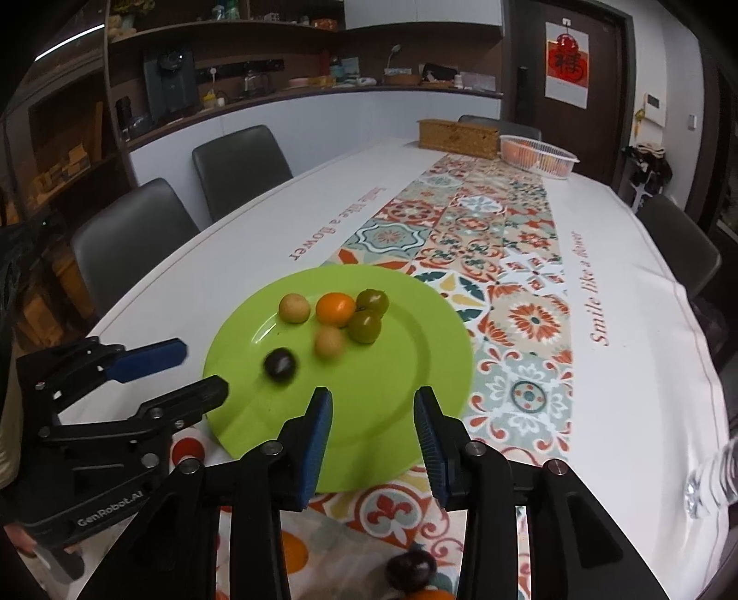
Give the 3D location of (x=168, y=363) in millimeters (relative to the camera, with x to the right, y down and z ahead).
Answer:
(-128, 28, 142)

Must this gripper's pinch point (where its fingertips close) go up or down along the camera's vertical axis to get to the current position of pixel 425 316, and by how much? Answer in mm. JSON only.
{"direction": "up", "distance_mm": 37}

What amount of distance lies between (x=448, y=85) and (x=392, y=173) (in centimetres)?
143.0

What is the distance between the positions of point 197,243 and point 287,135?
0.97 meters

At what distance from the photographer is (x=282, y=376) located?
19.9cm

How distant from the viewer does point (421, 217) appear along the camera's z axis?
0.41m

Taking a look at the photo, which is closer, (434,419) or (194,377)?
(434,419)

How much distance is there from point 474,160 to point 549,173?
0.742 ft

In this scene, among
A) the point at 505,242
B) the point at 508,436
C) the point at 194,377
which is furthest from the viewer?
the point at 505,242

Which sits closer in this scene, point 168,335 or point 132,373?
point 132,373

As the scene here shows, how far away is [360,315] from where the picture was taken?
0.23 metres

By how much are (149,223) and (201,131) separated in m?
0.42

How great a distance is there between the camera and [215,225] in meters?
0.46

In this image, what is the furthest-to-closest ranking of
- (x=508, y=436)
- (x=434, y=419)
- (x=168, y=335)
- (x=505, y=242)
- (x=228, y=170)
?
(x=228, y=170)
(x=505, y=242)
(x=168, y=335)
(x=508, y=436)
(x=434, y=419)

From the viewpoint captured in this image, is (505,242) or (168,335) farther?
(505,242)

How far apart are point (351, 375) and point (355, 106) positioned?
1.82 meters

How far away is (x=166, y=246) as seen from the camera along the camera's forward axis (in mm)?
631

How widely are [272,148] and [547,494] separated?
1213mm

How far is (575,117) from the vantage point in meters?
1.26

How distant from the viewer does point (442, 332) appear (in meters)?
0.23

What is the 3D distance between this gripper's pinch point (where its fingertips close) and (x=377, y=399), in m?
0.07

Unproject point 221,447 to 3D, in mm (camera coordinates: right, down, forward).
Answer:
(-116, 98, 178)

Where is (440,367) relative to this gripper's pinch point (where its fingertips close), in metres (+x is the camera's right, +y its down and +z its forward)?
(0.049, 0.000, 0.077)

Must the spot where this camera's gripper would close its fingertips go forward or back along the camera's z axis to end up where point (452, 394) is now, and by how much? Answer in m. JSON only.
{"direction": "forward", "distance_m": 0.055}

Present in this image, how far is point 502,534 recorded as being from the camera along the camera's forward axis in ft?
0.14

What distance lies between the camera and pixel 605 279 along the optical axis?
0.30 m

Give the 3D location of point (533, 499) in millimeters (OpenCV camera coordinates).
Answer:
(48, 54, 63)
